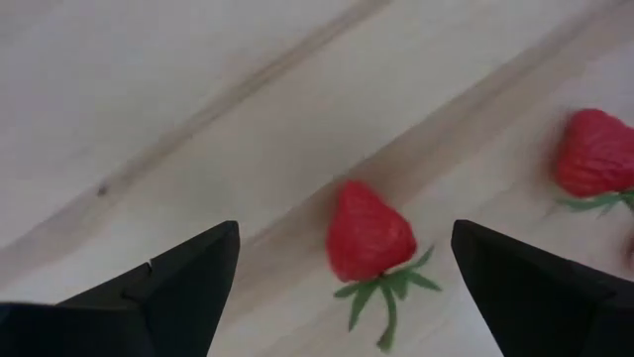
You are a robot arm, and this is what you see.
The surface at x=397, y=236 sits 100 millimetres from the camera.
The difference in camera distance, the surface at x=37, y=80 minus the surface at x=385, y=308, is -46 millimetres.
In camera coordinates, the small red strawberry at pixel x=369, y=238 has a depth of 101 millimetres.
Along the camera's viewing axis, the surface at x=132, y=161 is 105 millimetres out.
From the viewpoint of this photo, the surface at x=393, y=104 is 115 millimetres away.
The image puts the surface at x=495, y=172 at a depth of 130 millimetres.
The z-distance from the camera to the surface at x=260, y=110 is 108 millimetres.
